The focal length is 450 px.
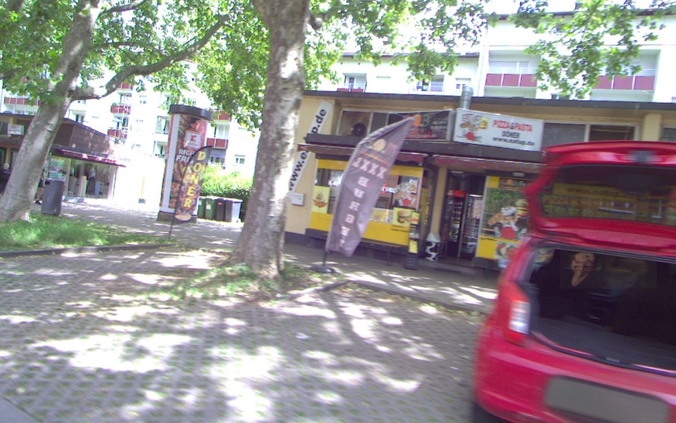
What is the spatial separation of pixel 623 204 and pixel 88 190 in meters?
26.3

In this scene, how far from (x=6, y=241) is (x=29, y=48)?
326 cm

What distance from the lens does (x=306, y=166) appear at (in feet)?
43.4

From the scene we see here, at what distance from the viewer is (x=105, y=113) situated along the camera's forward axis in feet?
179

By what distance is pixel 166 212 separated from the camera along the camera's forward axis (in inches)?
657

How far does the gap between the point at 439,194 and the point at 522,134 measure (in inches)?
97.1

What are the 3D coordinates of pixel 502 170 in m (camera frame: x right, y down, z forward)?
(3.44, -0.82, 9.49)

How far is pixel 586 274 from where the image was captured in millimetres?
4626

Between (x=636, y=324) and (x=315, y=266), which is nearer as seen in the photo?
(x=636, y=324)

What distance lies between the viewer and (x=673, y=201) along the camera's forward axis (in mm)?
2637

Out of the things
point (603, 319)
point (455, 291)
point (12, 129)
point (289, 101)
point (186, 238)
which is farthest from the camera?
point (12, 129)

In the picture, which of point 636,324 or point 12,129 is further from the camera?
point 12,129

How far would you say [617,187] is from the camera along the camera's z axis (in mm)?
2754

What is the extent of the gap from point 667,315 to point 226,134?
48664mm

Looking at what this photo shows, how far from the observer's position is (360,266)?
1005 centimetres

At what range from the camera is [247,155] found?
4670 cm

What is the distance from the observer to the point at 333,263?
10.2 metres

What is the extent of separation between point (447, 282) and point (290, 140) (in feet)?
14.7

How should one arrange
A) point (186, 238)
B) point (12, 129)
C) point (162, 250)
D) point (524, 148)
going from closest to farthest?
point (162, 250), point (524, 148), point (186, 238), point (12, 129)

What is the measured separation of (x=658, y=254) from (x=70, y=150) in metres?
24.6

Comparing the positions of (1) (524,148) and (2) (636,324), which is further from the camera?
(1) (524,148)

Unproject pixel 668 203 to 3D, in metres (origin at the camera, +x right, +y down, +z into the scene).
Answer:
(1.95, -0.05, 2.66)

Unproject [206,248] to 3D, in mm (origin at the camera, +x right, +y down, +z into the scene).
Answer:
(-2869, 785, 9794)
